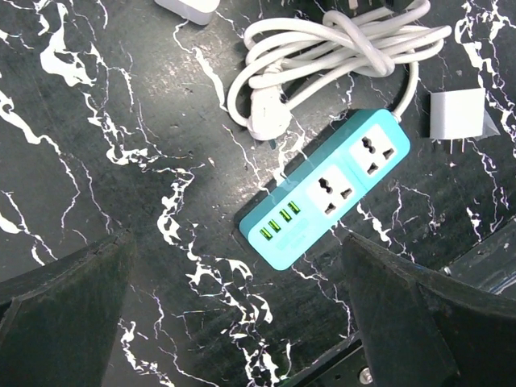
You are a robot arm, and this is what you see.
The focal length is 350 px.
When shrinking the frame from the right edge only, which survives the crop longest, the white plug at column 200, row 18 or the teal power strip? the white plug
Which side of the teal power strip, right or left from the camera's view, is nearer to the white plug for a hand to reach in? left
